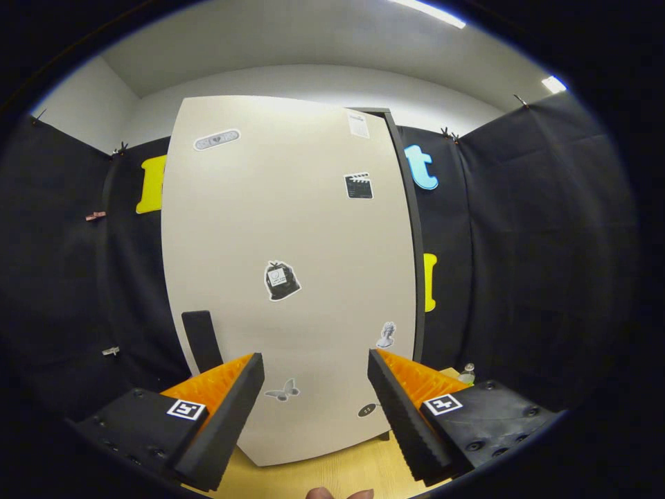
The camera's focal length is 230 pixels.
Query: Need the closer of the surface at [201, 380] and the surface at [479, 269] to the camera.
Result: The surface at [201, 380]
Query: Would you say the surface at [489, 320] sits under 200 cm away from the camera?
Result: Yes
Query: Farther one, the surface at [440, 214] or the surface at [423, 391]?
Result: The surface at [440, 214]
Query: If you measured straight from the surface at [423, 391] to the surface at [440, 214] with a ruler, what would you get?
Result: 97.5 cm
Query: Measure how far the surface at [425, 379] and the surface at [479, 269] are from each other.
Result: 99.9 cm
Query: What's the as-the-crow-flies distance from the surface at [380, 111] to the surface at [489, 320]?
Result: 100.4 cm
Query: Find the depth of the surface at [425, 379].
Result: 9.7 cm
